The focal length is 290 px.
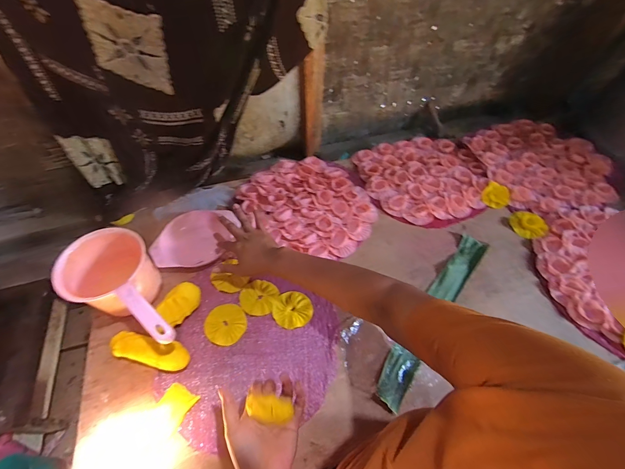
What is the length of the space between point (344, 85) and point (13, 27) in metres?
0.687

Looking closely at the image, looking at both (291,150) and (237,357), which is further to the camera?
(291,150)

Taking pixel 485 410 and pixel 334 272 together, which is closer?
pixel 485 410

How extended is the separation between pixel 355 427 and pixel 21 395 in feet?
2.090

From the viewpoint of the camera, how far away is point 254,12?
1.679 feet

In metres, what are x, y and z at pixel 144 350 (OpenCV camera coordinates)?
(-0.291, 0.202, 0.506)

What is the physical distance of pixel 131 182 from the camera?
0.742 m

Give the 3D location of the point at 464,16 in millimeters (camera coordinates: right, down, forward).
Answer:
(406, -583, 782)

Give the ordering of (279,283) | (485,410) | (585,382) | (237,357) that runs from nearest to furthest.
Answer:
(585,382) < (485,410) < (237,357) < (279,283)

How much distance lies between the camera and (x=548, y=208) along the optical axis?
0.728 m

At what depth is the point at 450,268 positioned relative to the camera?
25.29 inches

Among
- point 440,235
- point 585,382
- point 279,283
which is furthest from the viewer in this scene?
point 440,235

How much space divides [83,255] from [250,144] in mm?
520

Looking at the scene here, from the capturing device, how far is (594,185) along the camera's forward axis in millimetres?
753

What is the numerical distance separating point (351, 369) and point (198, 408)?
0.270 meters

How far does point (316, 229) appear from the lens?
688 mm

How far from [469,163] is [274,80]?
1.840ft

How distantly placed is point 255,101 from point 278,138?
14.2 centimetres

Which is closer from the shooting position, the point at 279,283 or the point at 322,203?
the point at 279,283

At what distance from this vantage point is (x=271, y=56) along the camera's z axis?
61.0 centimetres

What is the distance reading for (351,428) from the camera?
1.592ft

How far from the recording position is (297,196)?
741mm

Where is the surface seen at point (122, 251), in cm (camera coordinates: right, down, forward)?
(-37.3, 3.4, 57.1)
